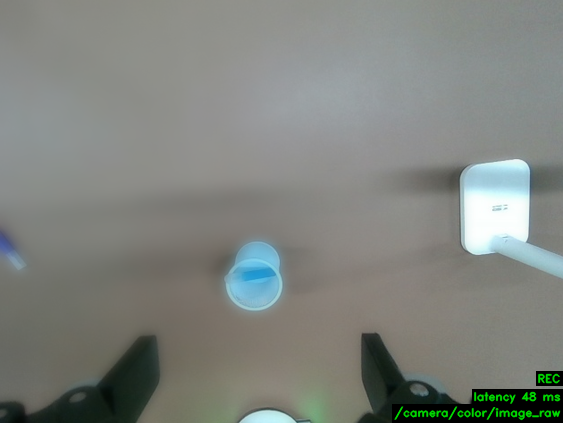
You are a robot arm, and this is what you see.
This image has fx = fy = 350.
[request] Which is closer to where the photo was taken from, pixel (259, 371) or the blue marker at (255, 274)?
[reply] The blue marker at (255, 274)
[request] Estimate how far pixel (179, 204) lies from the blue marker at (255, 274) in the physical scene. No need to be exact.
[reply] 19 centimetres
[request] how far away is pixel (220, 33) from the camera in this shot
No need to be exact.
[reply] 56 centimetres
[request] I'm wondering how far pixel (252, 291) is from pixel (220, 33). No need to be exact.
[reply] 44 centimetres
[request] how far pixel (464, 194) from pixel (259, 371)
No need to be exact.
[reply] 52 centimetres
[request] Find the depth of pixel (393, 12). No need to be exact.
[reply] 56 centimetres
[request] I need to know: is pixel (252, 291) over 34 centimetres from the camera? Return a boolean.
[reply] True
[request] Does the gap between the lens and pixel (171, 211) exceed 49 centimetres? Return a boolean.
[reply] True
